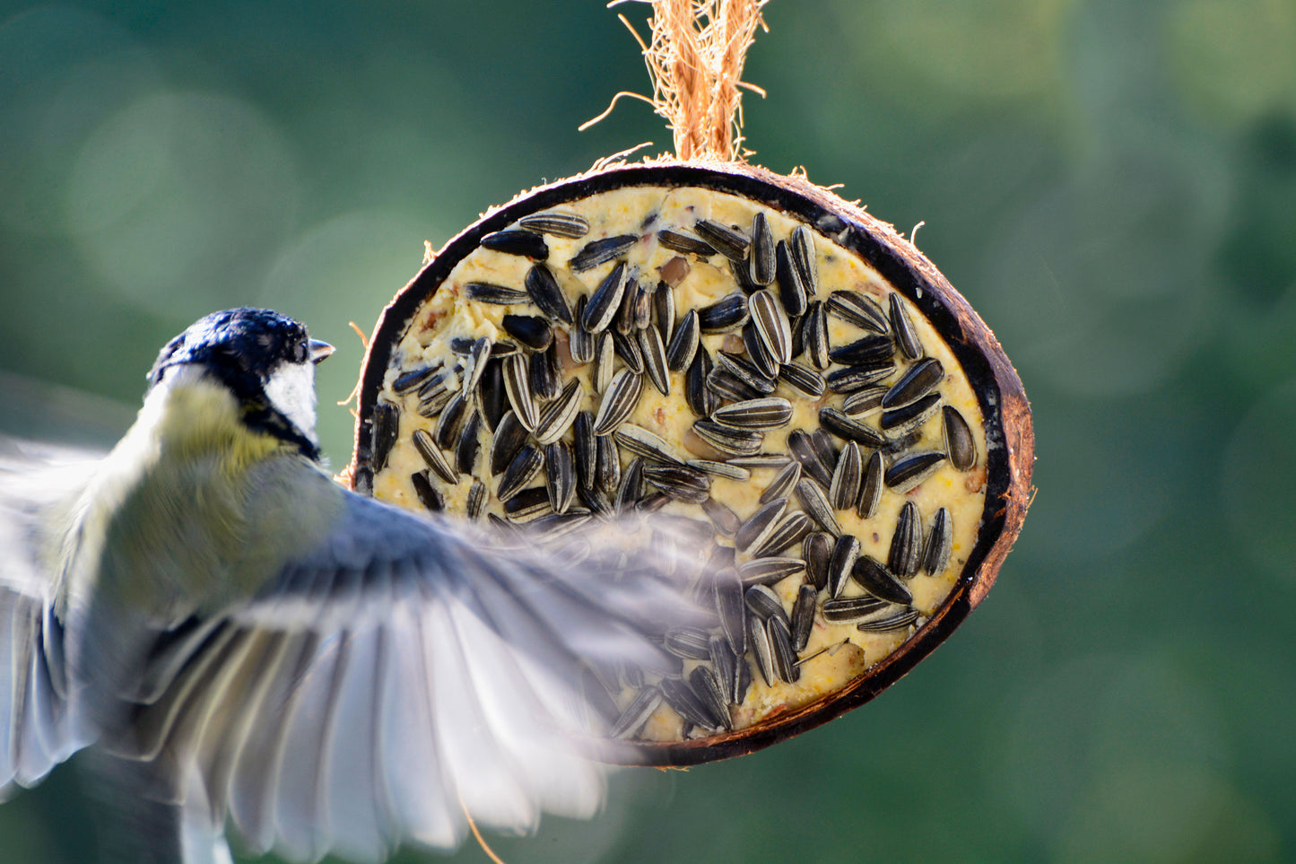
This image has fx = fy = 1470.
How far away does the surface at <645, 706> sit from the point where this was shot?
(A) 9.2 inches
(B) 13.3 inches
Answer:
(A)
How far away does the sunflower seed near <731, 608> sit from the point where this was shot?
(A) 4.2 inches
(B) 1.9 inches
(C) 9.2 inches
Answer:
(C)
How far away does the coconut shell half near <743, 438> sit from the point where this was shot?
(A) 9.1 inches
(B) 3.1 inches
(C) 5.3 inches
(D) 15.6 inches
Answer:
(A)
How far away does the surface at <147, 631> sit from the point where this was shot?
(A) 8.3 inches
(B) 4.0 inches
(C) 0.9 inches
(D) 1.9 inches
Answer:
(A)
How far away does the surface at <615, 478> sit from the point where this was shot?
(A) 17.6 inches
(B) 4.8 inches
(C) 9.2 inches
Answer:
(C)
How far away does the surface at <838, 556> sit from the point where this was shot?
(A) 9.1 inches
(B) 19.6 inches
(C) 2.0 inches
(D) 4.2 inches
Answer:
(A)
